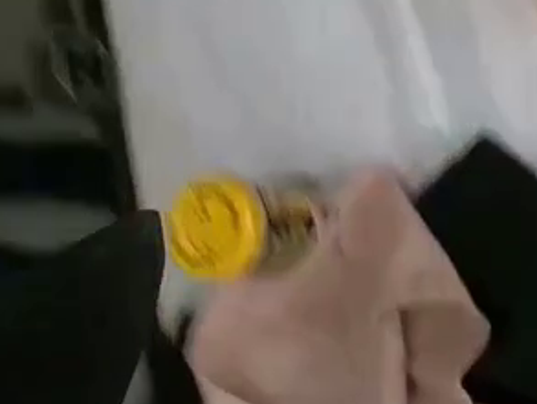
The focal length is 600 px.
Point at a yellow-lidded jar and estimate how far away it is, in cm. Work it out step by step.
Position in the image: (239, 223)
Opposite edges: (241, 180), (241, 276)
Size in the image = 276 - 180 = 96 px
True size ≈ 4.3 cm
Distance = focal length · true size / size in the image = 600 · 4.3 / 96 = 26.9 cm
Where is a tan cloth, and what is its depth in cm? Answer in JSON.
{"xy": [338, 347], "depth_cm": 32.2}
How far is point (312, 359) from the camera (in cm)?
33.4
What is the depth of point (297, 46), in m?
0.384
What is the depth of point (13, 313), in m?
0.067
